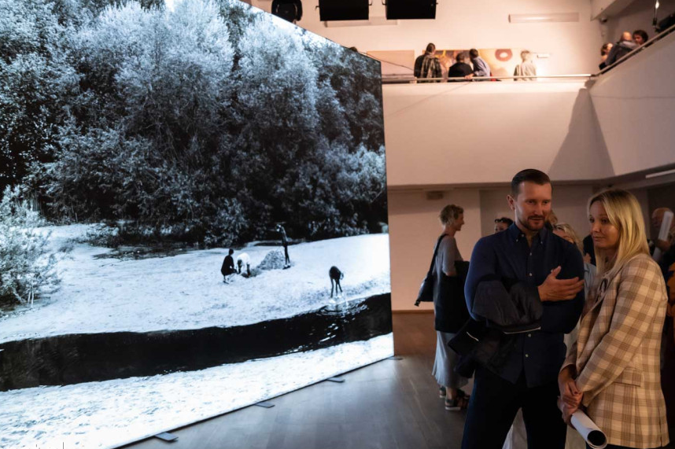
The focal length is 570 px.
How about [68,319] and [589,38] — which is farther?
[589,38]

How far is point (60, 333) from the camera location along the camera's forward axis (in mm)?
3632

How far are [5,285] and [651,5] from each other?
12.3 meters

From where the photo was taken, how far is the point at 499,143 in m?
9.92

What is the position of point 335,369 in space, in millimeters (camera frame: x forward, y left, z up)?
(6099, 23, -1532)

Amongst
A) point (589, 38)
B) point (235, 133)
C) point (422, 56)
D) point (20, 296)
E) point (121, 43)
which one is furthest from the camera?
point (589, 38)

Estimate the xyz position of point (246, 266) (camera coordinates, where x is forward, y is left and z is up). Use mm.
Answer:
(5080, 806, -368)

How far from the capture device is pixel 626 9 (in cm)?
1171

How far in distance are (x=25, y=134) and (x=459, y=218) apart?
3.24 meters

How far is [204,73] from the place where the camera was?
4751mm

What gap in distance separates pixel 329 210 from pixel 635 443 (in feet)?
14.6

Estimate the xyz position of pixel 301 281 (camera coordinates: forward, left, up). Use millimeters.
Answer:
(5710, 357, -568)

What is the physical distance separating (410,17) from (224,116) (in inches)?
186

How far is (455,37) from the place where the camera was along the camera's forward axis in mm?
12054

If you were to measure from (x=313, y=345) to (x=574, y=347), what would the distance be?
12.7ft

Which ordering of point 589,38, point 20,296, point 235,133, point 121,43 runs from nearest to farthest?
point 20,296 → point 121,43 → point 235,133 → point 589,38

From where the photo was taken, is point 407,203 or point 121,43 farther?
point 407,203

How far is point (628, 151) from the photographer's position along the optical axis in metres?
8.88

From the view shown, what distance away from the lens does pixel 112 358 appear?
3930 millimetres

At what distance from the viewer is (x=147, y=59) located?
14.1ft

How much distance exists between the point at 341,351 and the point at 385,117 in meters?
4.88

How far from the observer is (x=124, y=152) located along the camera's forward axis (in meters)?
4.09
